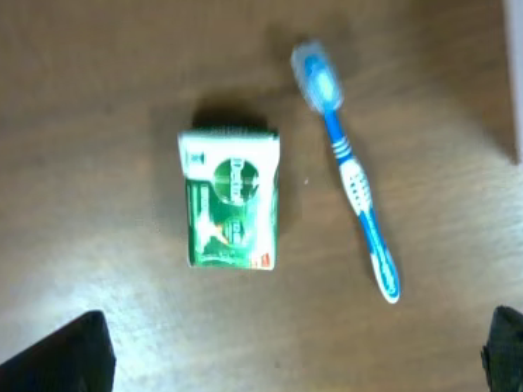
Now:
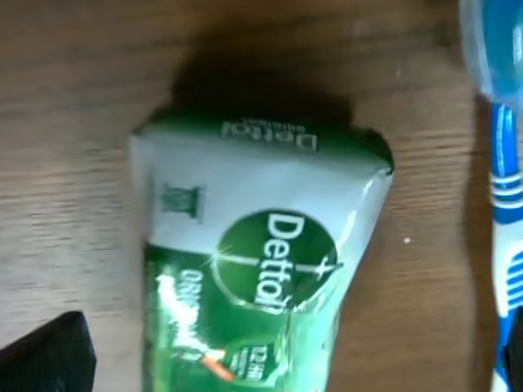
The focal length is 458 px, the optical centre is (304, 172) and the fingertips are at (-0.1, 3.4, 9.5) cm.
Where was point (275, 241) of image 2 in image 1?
[234, 172]
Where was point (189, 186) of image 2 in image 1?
[199, 152]
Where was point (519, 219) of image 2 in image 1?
[347, 160]
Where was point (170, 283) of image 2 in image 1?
[196, 194]
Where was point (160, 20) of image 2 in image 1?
[185, 94]
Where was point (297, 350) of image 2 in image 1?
[253, 224]
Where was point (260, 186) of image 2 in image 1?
[226, 149]
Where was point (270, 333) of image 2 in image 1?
[239, 215]
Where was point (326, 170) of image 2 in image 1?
[251, 142]
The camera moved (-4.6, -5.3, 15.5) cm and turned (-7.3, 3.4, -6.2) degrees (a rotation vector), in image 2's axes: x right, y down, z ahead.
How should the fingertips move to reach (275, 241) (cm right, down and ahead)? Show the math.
Match in image 1: (234, 172)
Lens distortion: small
Corrected for the turn = (234, 172) rotated by (7.3, -3.4, 6.2) degrees = (209, 104)
Parallax in y = 104 - 241 = -137 px
Pixels from centre = 104 - 172 = -68 px
Depth = (focal length × move down - pixels from centre × move ahead) / parallax = (458 × (-5.3) - (-68) × 15.5) / (-137) = (-2427.4 - (-1054)) / (-137) = -1373.4 / (-137) = 10.0 cm
Right of the camera = (x - centre x) × depth / focal length = (275 - 304) × 10.0 / 458 = -0.6 cm
Down from the camera = (y - centre y) × depth / focal length = (241 - 172) × 10.0 / 458 = 1.5 cm
From the fingertips = (right, down, depth) - fingertips = (-0.6, 1.5, 10.0) - (-0.1, 3.4, 9.5) = (-0.5, -1.9, 0.5) cm
Is that point where the fingertips would close? maybe
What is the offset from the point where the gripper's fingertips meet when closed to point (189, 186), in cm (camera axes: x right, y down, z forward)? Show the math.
Match in image 1: (199, 152)
Lens distortion: small
Corrected for the turn = (199, 152) rotated by (7.3, -3.4, 6.2) degrees = (174, 79)
Parallax in y = 79 - 186 = -107 px
Pixels from centre = 79 - 172 = -93 px
Depth = (focal length × move down - pixels from centre × move ahead) / parallax = (458 × (-5.3) - (-93) × 15.5) / (-107) = (-2427.4 - (-1441.5)) / (-107) = -985.9 / (-107) = 9.2 cm
Right of the camera = (x - centre x) × depth / focal length = (189 - 304) × 9.2 / 458 = -2.3 cm
Down from the camera = (y - centre y) × depth / focal length = (186 - 172) × 9.2 / 458 = 0.3 cm
From the fingertips = (right, down, depth) - fingertips = (-2.3, 0.3, 9.2) - (-0.1, 3.4, 9.5) = (-2.2, -3.1, -0.3) cm
Is that point where the fingertips would close? no
